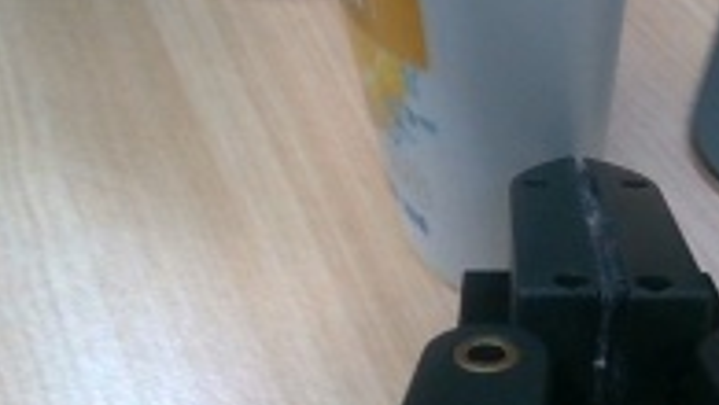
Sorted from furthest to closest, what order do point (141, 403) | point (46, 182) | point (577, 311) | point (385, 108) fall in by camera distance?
point (46, 182) → point (141, 403) → point (385, 108) → point (577, 311)

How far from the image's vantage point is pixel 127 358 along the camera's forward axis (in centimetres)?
13.7

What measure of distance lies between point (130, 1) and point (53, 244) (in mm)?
61

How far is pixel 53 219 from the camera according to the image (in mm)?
156

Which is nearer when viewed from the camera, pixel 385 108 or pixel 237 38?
pixel 385 108

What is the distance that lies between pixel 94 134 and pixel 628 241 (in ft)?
0.384

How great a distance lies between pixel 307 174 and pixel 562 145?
67 mm

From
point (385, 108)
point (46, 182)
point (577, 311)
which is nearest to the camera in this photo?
point (577, 311)

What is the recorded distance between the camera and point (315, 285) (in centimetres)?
13.8

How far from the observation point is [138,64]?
174 mm

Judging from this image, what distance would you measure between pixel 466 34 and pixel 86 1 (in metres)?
0.127

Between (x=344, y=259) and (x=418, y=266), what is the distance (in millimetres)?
13

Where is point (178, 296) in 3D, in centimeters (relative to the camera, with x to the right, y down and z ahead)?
(-2.9, 1.6, 14.2)

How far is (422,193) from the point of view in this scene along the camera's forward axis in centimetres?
10.1

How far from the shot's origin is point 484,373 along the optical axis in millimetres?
67

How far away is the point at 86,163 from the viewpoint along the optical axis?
162 millimetres

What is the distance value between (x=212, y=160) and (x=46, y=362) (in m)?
0.044

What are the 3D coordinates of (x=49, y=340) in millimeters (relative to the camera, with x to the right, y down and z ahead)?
(-50, 23, 142)

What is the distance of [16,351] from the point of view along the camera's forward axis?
142 mm

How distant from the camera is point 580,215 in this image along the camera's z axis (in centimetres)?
8.5

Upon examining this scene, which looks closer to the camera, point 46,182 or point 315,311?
point 315,311

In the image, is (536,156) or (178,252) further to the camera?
(178,252)

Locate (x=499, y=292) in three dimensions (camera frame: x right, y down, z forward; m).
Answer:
(0.016, 0.010, 0.087)
